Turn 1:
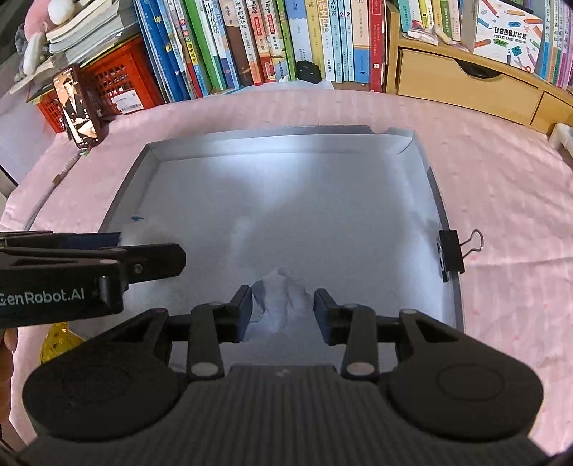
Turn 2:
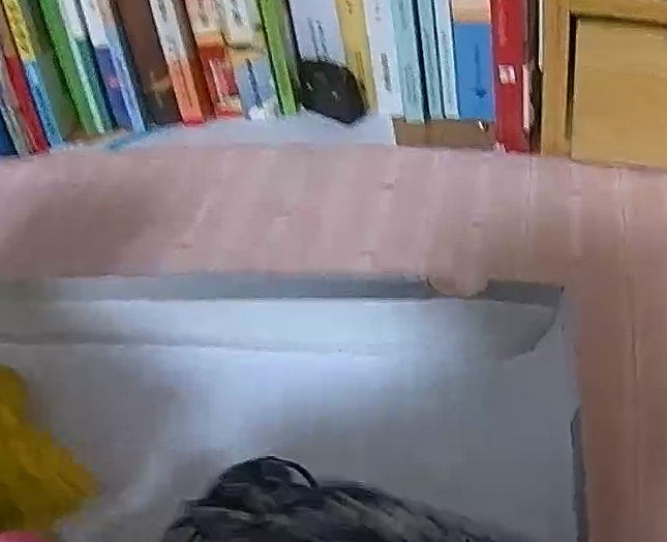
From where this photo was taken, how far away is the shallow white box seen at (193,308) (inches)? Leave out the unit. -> 11.0
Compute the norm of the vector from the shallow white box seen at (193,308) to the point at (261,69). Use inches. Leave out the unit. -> 7.5
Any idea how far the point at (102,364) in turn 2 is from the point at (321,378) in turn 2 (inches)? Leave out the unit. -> 3.4
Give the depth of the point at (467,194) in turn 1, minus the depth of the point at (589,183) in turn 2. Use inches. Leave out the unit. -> -5.0
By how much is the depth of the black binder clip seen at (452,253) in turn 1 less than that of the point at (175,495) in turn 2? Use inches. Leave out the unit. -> 3.2
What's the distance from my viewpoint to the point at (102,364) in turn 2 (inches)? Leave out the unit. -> 11.3
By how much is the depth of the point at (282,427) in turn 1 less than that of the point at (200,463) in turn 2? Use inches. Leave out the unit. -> 8.2
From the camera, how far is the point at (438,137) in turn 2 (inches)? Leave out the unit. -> 16.1
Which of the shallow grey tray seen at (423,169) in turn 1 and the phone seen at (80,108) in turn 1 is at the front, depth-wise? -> shallow grey tray
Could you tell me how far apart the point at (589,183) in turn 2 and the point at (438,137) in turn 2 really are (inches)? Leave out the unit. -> 3.7
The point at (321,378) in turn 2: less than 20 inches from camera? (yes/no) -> yes
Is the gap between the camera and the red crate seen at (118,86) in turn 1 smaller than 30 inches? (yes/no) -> yes
